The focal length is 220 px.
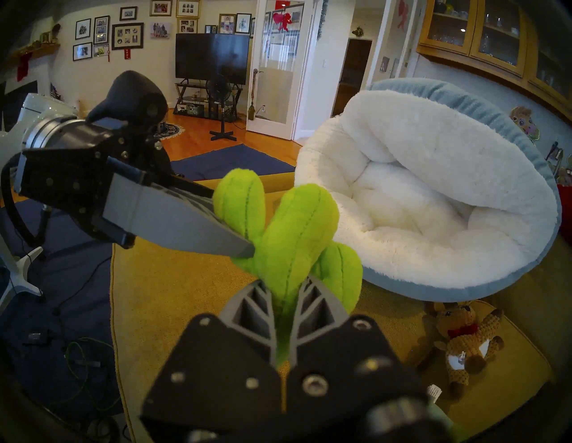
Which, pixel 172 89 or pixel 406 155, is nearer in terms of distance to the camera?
pixel 406 155

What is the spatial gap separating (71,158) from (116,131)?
0.03 metres

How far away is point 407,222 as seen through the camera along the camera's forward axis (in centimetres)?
44.6

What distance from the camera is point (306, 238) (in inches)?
4.05

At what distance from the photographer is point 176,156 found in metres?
2.45

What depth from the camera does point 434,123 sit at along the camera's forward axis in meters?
0.30

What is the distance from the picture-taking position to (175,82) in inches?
154.55

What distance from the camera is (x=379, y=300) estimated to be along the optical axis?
1.236 feet

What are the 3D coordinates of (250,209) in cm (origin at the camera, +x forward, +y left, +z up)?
(11.3, 1.7, 0.5)

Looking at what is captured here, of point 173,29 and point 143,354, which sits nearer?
point 143,354

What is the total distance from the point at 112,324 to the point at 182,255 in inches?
6.51

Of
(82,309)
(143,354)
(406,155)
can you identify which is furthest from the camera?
(82,309)

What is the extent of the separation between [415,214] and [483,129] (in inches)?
9.36

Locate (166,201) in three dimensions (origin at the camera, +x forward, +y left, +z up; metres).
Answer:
(0.103, 0.057, 0.009)

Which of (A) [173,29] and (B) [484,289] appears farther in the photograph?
(A) [173,29]

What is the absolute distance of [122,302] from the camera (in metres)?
0.33

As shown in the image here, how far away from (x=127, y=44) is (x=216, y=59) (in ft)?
5.75

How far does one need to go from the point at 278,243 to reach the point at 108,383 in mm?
1049

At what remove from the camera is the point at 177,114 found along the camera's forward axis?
3.98 m

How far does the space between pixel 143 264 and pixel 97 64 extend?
4.99m

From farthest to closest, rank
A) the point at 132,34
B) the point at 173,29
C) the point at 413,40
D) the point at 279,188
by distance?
1. the point at 173,29
2. the point at 132,34
3. the point at 413,40
4. the point at 279,188

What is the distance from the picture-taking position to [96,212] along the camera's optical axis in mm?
108

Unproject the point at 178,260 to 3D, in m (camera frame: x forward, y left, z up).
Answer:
(0.392, 0.192, -0.076)
